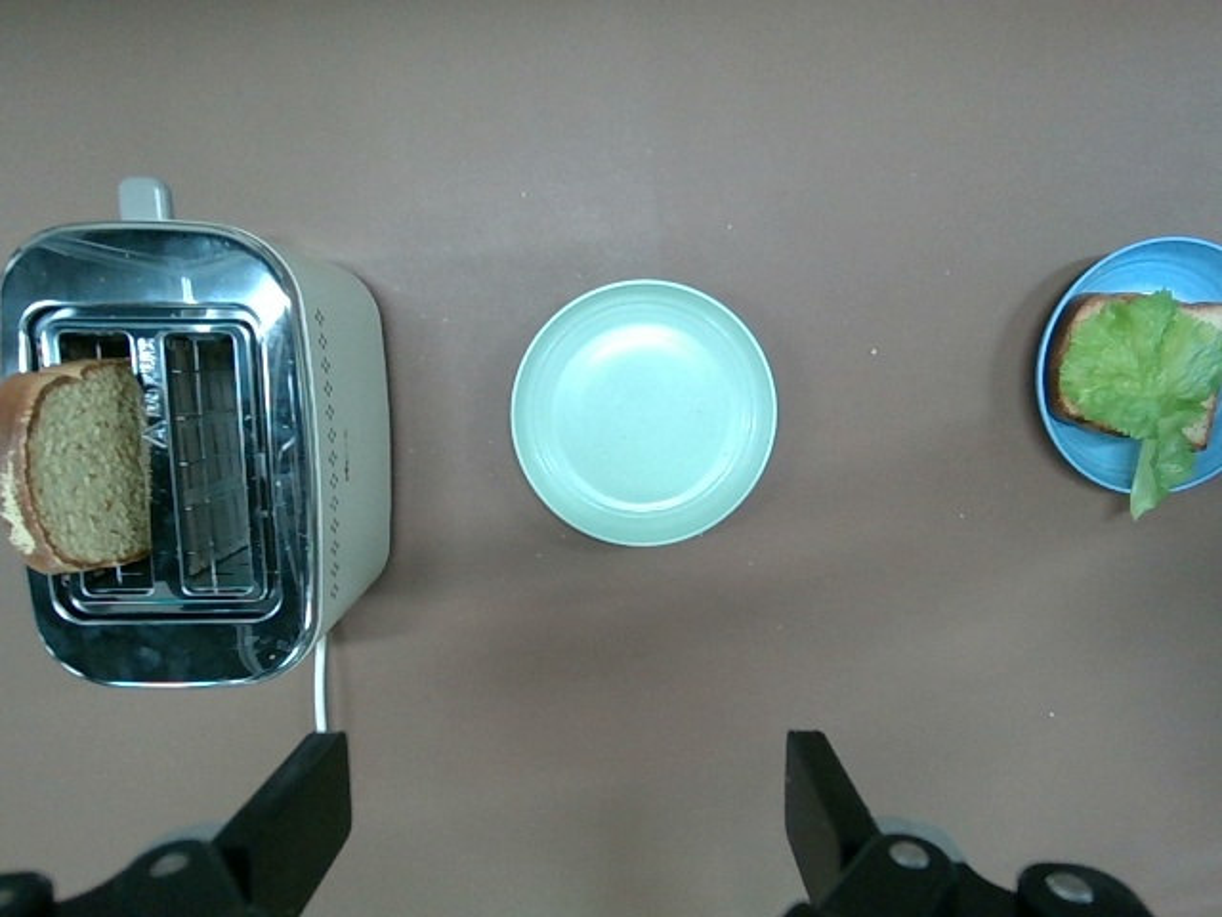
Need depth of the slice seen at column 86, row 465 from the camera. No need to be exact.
Looks like 37 cm.
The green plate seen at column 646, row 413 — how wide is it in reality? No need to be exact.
roughly 20 cm
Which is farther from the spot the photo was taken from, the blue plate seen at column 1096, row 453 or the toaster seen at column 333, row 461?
the blue plate
